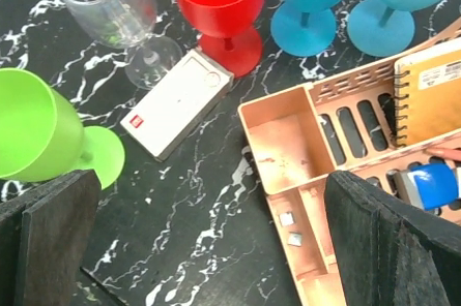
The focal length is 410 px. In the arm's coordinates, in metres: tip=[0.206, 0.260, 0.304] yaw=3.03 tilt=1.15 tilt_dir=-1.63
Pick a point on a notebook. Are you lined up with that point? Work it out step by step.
Notebook: at (434, 77)
Where the gripper would land, going straight down: (251, 219)
Offset right in the image ~ 0.175 m
Offset up in the image ~ 0.121 m
Image right, in the arm's axes = (cos(yaw), sin(yaw)) = (cos(3.03), sin(3.03)) = (-0.994, 0.111)
Image up, in the arm's axes = (-sin(yaw), cos(yaw)) = (-0.111, -0.994)
Move = offset right * image right + offset up * image up = 0.175 * (-0.994, 0.111) + 0.121 * (-0.111, -0.994) = (-0.187, -0.101) m
Goal = tip + move = (0.206, 0.260) + (-0.187, -0.101) = (0.019, 0.159) m
Distance to move = sqrt((-0.187)**2 + (-0.101)**2) = 0.213 m
Lined up (within 0.02 m)? 0.213 >= 0.02, so no
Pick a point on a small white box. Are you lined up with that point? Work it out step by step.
Small white box: at (163, 118)
Where the gripper would land, going straight down: (251, 219)
Offset right in the image ~ -0.087 m
Offset up in the image ~ 0.103 m
Image right, in the arm's axes = (cos(yaw), sin(yaw)) = (cos(3.03), sin(3.03)) = (-0.994, 0.111)
Image up, in the arm's axes = (-sin(yaw), cos(yaw)) = (-0.111, -0.994)
Move = offset right * image right + offset up * image up = -0.087 * (-0.994, 0.111) + 0.103 * (-0.111, -0.994) = (0.075, -0.112) m
Goal = tip + move = (0.206, 0.260) + (0.075, -0.112) = (0.281, 0.148) m
Distance to move = sqrt(0.075**2 + (-0.112)**2) = 0.135 m
Lined up (within 0.02 m)? 0.135 >= 0.02, so no
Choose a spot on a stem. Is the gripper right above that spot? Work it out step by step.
Stem: at (381, 24)
Where the gripper would land, going straight down: (251, 219)
Offset right in the image ~ 0.151 m
Offset up in the image ~ 0.211 m
Image right, in the arm's axes = (cos(yaw), sin(yaw)) = (cos(3.03), sin(3.03)) = (-0.994, 0.111)
Image up, in the arm's axes = (-sin(yaw), cos(yaw)) = (-0.111, -0.994)
Move = offset right * image right + offset up * image up = 0.151 * (-0.994, 0.111) + 0.211 * (-0.111, -0.994) = (-0.174, -0.193) m
Goal = tip + move = (0.206, 0.260) + (-0.174, -0.193) = (0.032, 0.067) m
Distance to move = sqrt((-0.174)**2 + (-0.193)**2) = 0.260 m
Lined up (within 0.02 m)? 0.260 >= 0.02, so no
